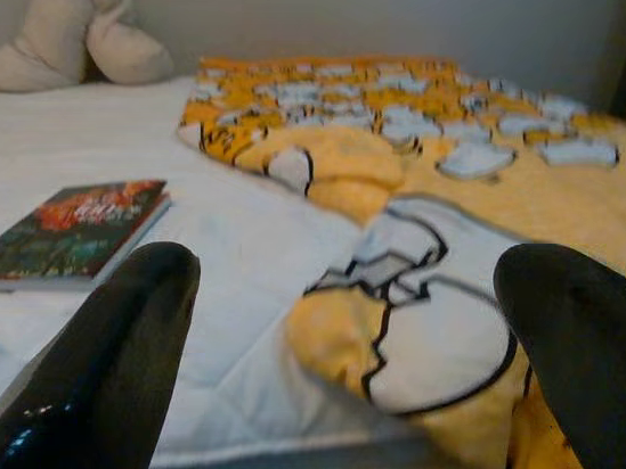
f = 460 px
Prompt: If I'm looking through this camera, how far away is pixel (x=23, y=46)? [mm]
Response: about 1177 mm

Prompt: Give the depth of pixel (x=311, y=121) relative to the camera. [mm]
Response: about 820 mm

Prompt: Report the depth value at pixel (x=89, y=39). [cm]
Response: about 120.5 cm

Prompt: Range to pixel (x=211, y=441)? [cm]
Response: about 32.2 cm

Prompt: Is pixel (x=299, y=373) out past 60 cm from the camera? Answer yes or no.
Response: no

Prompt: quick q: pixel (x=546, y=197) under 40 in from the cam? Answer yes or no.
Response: yes

